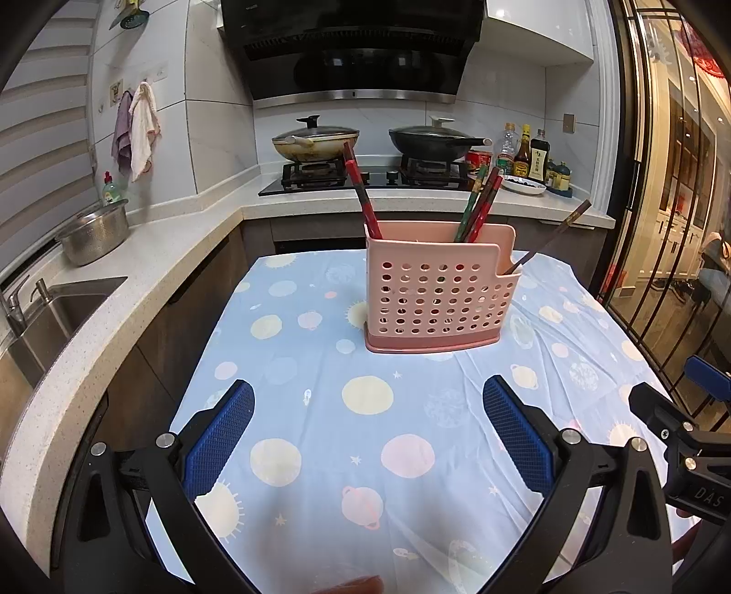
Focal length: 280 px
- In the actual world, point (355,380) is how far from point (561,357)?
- Looks like 28.3 centimeters.
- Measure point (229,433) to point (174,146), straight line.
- I'd say 86.5 centimeters.
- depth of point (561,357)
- 31.5 centimeters.
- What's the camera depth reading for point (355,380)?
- Close to 30.4 centimeters.
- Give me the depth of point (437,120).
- Point (437,120) sits about 82.1 centimeters away.
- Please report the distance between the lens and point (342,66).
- It's 83.9 centimeters away.
